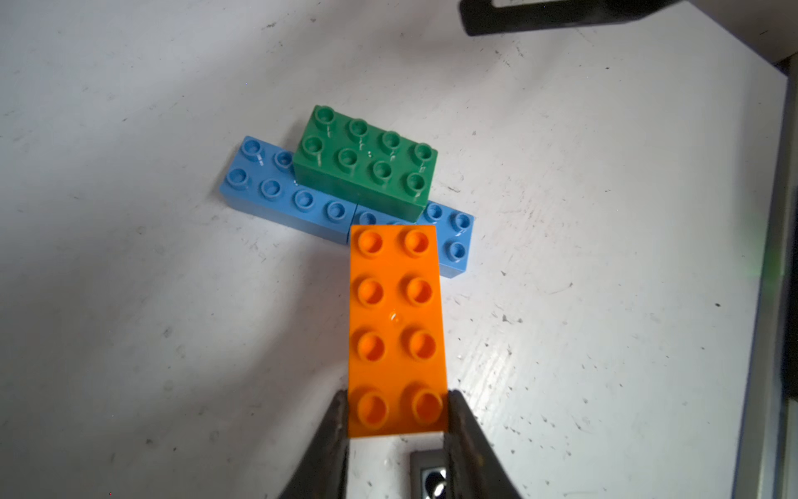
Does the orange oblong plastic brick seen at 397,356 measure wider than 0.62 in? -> yes
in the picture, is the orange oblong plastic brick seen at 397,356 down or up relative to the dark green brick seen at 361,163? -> down
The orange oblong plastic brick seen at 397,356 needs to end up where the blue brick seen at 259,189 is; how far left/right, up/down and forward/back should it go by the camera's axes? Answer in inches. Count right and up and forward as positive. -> -2.7, 2.3, 1.9
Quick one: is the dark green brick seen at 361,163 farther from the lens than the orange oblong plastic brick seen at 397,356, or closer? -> farther
